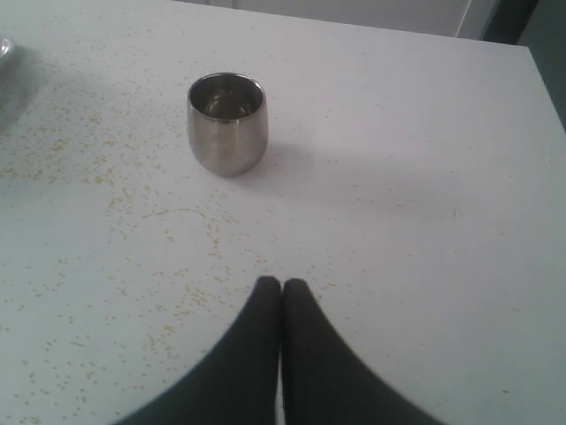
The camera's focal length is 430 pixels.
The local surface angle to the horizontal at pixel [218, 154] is 88 degrees.
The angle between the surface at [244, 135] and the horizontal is 90 degrees.
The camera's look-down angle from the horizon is 52 degrees.
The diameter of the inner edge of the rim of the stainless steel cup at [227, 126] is 6 centimeters.
